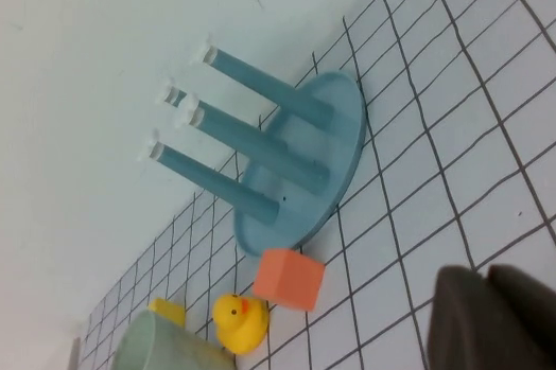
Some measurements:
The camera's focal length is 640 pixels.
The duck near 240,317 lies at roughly 45.1 cm from the camera.
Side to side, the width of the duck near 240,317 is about 3.7 cm.
